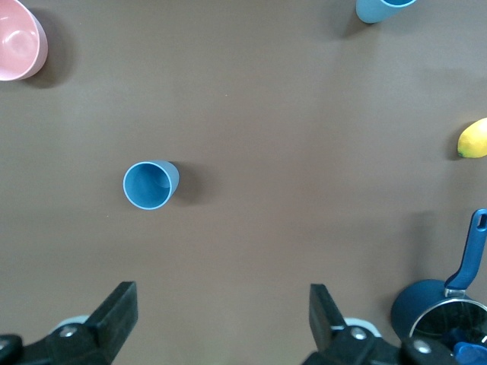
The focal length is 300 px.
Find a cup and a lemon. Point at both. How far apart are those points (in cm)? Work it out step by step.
Cup: at (151, 182), depth: about 56.2 cm
Lemon: at (472, 141), depth: about 51.0 cm
Gap in the image plane: about 58.3 cm
Depth gap = 56.2 - 51.0 = 5.2 cm
Straight-line distance = sqrt(gap in the image plane^2 + depth gap^2) = sqrt(58.3^2 + 5.2^2) = 58.5 cm
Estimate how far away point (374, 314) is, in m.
0.624
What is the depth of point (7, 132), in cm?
56.4
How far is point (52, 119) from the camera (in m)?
0.558
